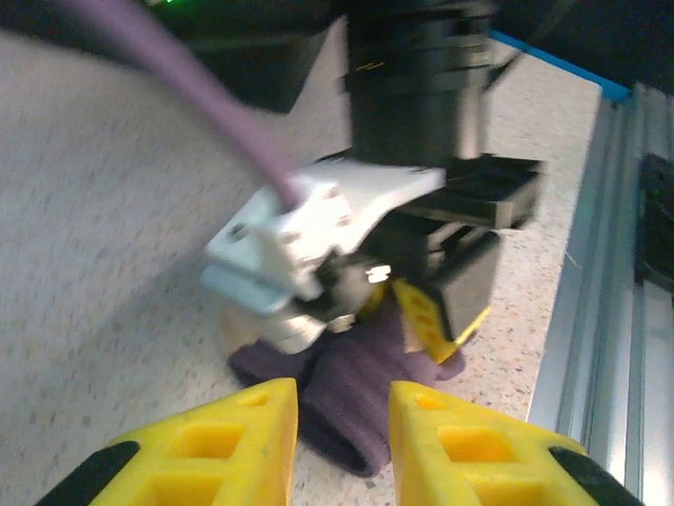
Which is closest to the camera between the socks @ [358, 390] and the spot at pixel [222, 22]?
spot at pixel [222, 22]
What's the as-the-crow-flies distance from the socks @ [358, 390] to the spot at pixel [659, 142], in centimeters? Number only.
52.1
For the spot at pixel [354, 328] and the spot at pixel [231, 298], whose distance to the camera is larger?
spot at pixel [354, 328]
